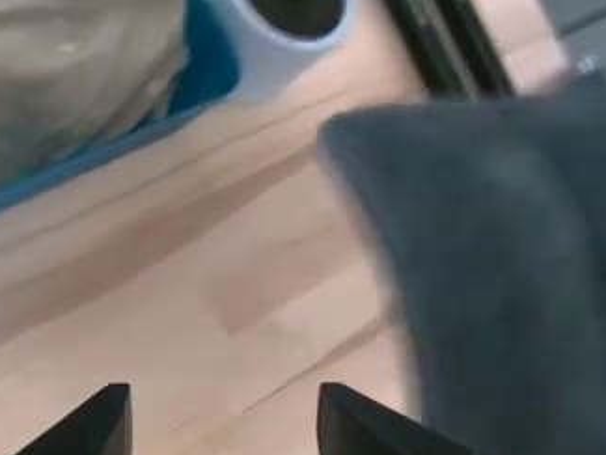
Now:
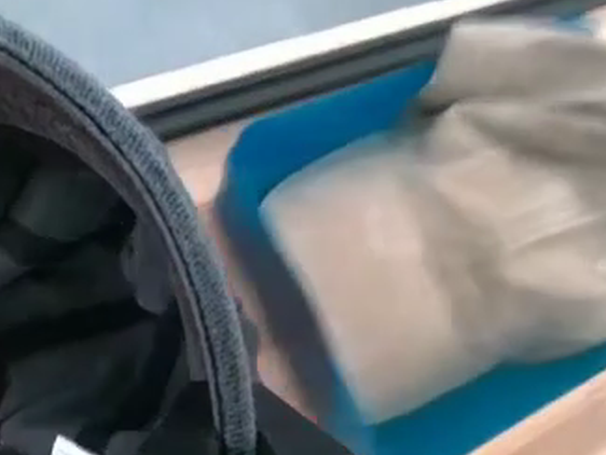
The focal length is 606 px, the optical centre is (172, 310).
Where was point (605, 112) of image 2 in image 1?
out of view
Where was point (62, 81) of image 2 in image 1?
out of view
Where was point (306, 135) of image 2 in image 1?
out of view
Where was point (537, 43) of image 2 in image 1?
out of view
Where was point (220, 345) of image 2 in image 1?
moved
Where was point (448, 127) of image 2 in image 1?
out of view
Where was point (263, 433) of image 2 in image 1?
on the gripper
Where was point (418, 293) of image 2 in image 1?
out of view
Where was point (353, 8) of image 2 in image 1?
out of view
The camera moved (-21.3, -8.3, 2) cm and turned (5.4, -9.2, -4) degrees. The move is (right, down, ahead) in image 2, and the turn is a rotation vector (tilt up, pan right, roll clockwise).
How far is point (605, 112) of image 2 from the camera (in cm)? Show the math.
In image 1: out of view, so can't triangulate
Depth ~ 29.7 cm
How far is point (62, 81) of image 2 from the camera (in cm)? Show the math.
In image 1: out of view, so can't triangulate
Depth ~ 8.4 cm
